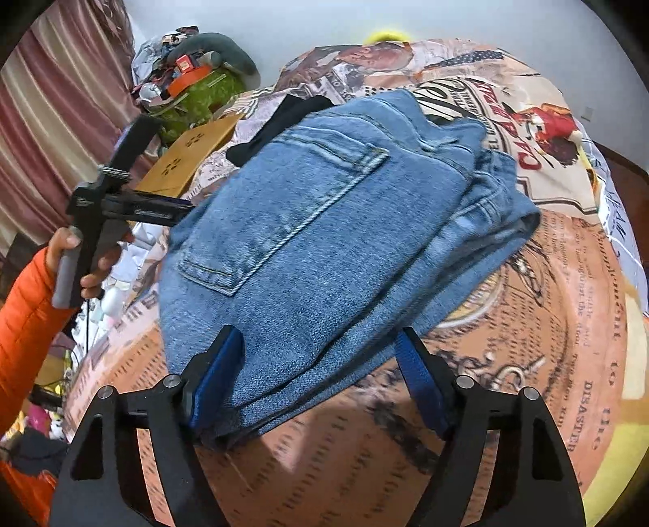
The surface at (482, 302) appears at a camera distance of 127 millimetres.
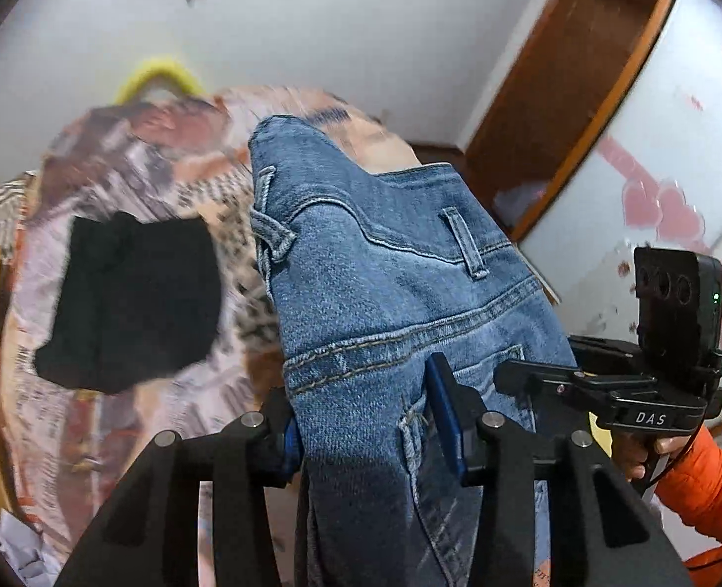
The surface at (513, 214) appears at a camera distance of 1617 millimetres.
